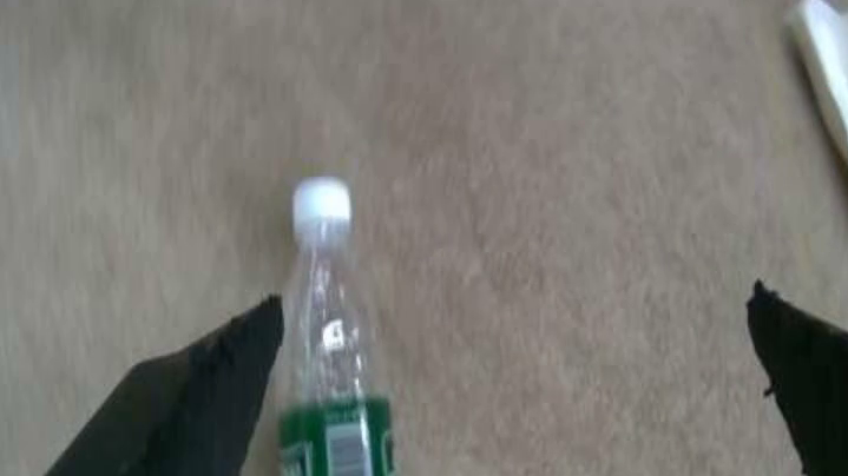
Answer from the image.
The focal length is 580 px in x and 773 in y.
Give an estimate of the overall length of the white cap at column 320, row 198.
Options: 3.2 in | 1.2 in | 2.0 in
1.2 in
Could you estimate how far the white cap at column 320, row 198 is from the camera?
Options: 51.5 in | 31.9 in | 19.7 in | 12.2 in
12.2 in
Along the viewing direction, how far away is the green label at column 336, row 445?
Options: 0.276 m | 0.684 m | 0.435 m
0.276 m
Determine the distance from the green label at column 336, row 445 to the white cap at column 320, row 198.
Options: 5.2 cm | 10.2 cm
10.2 cm
